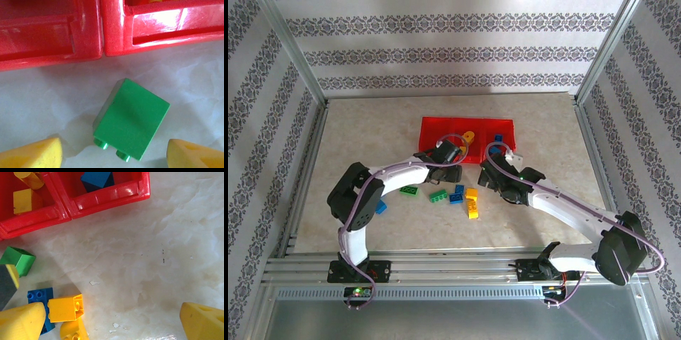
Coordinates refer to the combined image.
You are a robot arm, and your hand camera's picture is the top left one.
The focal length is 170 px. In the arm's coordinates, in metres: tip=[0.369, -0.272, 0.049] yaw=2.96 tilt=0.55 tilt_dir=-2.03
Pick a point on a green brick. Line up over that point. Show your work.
Green brick: pixel (131, 118)
Going straight down, the gripper lands at: (114, 146)
Error right in the image: about 0.009 m
Error up in the image: about 0.016 m
Image right, in the arm's axes = (cos(yaw), sin(yaw)) = (cos(2.96), sin(2.96)) = (-0.984, 0.181)
Image up, in the arm's axes = (-sin(yaw), cos(yaw)) = (-0.181, -0.984)
Move = error right * image right + error up * image up = 0.009 * (-0.984, 0.181) + 0.016 * (-0.181, -0.984) = (-0.012, -0.014) m
Goal = tip + move = (0.369, -0.272) + (-0.012, -0.014) = (0.357, -0.286) m
Length of the move = sqrt((-0.012)^2 + (-0.014)^2) = 0.018 m
Lined up before moving (within 0.02 m)? 0.018 < 0.02, so yes
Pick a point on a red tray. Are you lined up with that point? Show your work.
Red tray: pixel (113, 32)
Going straight down, the gripper lands at: (114, 146)
Error right in the image: about -0.003 m
Error up in the image: about 0.060 m
Image right, in the arm's axes = (cos(yaw), sin(yaw)) = (cos(2.96), sin(2.96)) = (-0.984, 0.181)
Image up, in the arm's axes = (-sin(yaw), cos(yaw)) = (-0.181, -0.984)
Move = error right * image right + error up * image up = -0.003 * (-0.984, 0.181) + 0.060 * (-0.181, -0.984) = (-0.008, -0.060) m
Goal = tip + move = (0.369, -0.272) + (-0.008, -0.060) = (0.361, -0.332) m
Length of the move = sqrt((-0.008)^2 + (-0.060)^2) = 0.061 m
Lined up (within 0.02 m)? 0.061 >= 0.02, so no
